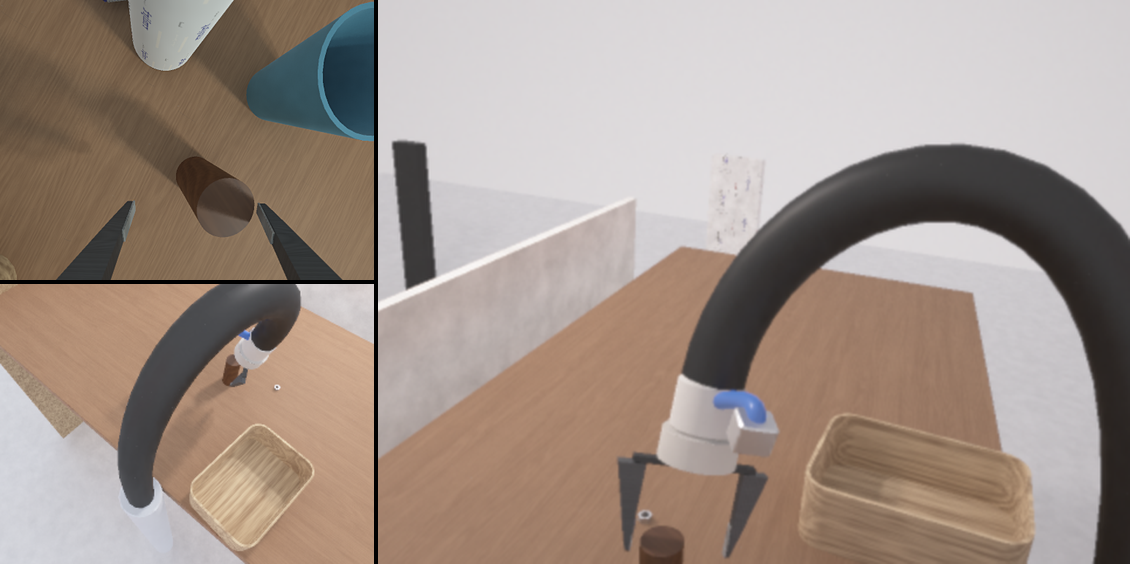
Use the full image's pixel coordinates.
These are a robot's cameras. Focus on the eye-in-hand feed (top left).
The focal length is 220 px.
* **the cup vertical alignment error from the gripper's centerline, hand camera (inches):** up 3.1
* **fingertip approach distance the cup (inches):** 2.1
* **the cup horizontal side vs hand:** right
